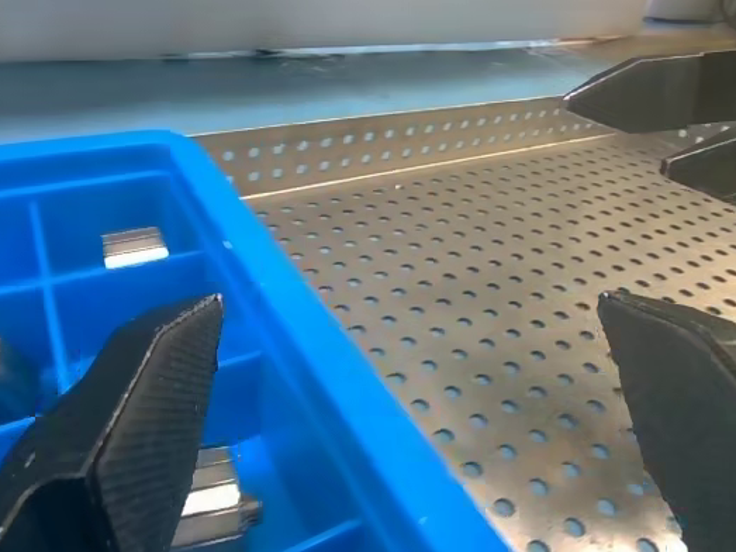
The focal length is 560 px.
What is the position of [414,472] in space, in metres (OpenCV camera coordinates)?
(0.009, 0.040, 0.113)

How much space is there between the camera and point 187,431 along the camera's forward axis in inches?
3.30

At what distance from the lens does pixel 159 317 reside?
0.276 ft

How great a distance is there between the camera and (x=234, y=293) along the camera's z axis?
0.173 meters

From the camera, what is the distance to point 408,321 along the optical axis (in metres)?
0.242

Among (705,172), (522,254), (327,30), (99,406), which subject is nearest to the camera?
(99,406)

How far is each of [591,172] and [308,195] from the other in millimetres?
210

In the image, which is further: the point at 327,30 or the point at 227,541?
the point at 327,30

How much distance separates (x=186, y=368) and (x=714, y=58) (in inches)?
8.37

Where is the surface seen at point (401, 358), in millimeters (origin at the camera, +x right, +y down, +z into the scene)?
(13, 33, 222)

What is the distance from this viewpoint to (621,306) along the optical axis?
98 mm

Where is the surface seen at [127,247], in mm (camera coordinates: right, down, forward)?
(-88, -11, 199)

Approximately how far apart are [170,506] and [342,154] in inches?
11.02

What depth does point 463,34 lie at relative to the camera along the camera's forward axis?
63.9 cm

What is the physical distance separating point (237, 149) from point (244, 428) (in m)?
0.179

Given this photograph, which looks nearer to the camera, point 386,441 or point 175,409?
point 175,409

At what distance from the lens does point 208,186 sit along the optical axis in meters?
0.204

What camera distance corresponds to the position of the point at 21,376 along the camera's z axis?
0.516 feet

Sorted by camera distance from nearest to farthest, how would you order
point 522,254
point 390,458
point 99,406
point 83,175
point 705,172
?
point 99,406
point 390,458
point 705,172
point 83,175
point 522,254

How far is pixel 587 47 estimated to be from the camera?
2.408ft

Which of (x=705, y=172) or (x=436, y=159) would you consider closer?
(x=705, y=172)

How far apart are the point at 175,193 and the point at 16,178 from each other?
0.190 ft

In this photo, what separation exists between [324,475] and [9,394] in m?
0.093
